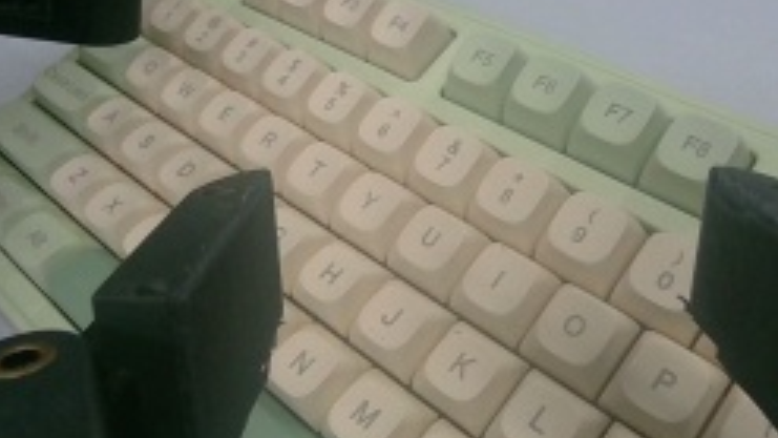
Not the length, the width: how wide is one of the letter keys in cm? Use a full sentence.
One of the letter keys has a width of 1.7 centimeters.
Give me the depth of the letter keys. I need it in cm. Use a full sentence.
The camera sees the letter keys at a depth of 13.5 centimeters.
